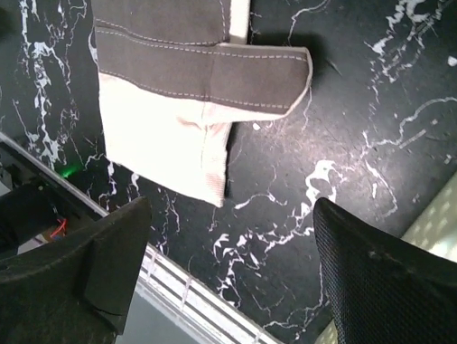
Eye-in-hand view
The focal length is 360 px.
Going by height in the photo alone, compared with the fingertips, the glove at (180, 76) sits higher.
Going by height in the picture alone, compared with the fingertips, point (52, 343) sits lower.
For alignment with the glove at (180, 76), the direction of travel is left.
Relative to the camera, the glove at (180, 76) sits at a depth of 24.9 cm.
